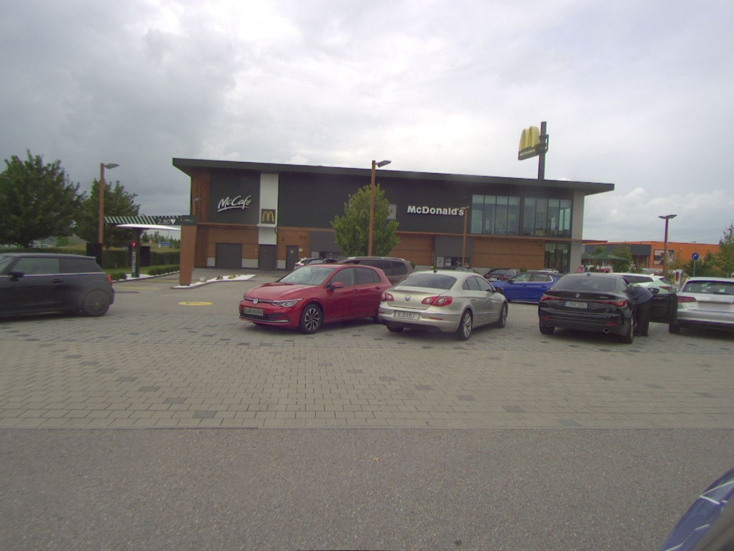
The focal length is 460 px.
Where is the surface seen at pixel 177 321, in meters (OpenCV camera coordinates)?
(-4.28, 0.99, 10.13)

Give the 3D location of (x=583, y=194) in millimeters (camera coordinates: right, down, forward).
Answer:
(21165, -7648, 45450)

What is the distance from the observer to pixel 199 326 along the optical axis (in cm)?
950

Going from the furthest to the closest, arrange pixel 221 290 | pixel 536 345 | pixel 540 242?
pixel 540 242 > pixel 221 290 > pixel 536 345

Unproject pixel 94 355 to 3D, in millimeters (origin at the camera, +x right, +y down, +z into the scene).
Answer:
(-4014, 1133, 6559)

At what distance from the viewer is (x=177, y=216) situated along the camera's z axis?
68.9ft

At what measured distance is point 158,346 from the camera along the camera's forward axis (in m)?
7.35

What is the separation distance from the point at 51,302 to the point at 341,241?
44.1 ft

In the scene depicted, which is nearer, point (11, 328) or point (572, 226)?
point (11, 328)

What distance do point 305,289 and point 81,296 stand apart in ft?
17.6

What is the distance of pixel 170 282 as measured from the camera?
24.2 m

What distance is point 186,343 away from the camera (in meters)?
7.72

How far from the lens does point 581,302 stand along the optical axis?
976 cm

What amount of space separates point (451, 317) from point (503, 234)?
36.0 metres

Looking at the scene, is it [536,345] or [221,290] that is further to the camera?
[221,290]

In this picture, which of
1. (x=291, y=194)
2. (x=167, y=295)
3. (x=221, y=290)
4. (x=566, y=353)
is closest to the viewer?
(x=566, y=353)

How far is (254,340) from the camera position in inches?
329

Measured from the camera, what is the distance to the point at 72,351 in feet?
22.0

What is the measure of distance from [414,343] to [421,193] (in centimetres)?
3596

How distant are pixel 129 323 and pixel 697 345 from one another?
1191 centimetres

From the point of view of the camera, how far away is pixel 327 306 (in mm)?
9741

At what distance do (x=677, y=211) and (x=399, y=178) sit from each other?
74.0ft

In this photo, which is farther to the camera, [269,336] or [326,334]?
[326,334]
